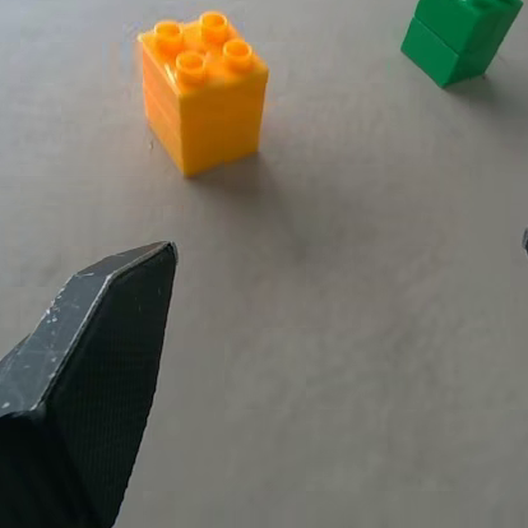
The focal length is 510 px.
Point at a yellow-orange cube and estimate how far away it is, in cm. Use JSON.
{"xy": [205, 93], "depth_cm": 14.3}
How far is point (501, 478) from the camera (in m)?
0.123
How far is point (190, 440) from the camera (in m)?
0.115
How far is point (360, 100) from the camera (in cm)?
19.8
